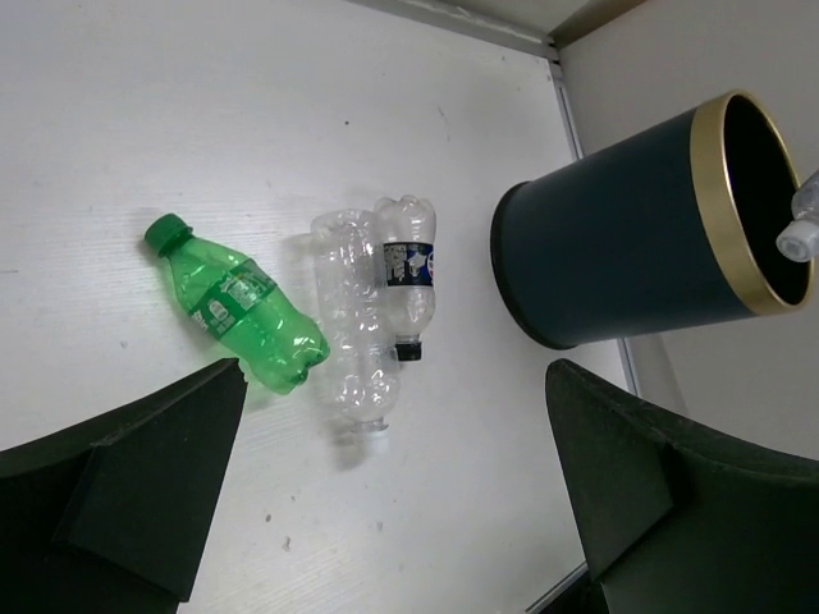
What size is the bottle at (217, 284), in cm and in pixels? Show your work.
Actual span ≈ 15.7 cm
Edge pixels: (155, 222), (307, 374)
Apparent span = √((307 − 155)² + (374 − 222)²) = 215 px
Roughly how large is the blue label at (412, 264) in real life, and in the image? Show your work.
Actual span ≈ 4.5 cm
Edge pixels: (385, 264), (433, 264)
Apparent span = 433 − 385 = 48 px
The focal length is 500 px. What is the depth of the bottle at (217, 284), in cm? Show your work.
Distance from the camera = focal length × actual span ÷ apparent span = 500 × 15.7 ÷ 215 = 36.5 cm
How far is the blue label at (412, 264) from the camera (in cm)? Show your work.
Distance from the camera = focal length × actual span ÷ apparent span = 500 × 4.5 ÷ 48 = 46.9 cm
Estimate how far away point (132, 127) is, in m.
0.386
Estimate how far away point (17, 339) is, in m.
0.321
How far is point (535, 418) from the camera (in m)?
0.614
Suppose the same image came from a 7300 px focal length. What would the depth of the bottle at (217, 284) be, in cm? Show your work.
Distance from the camera = focal length × actual span ÷ apparent span = 7300 × 15.7 ÷ 215 = 533.1 cm
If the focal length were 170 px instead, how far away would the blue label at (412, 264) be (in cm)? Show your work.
Distance from the camera = focal length × actual span ÷ apparent span = 170 × 4.5 ÷ 48 = 15.9 cm
